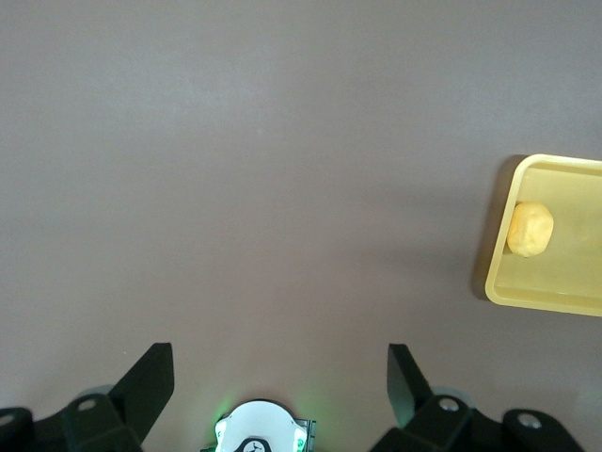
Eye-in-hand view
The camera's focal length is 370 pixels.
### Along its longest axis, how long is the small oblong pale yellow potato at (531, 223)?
9.1 centimetres

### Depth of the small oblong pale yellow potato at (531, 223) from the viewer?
58.7 centimetres

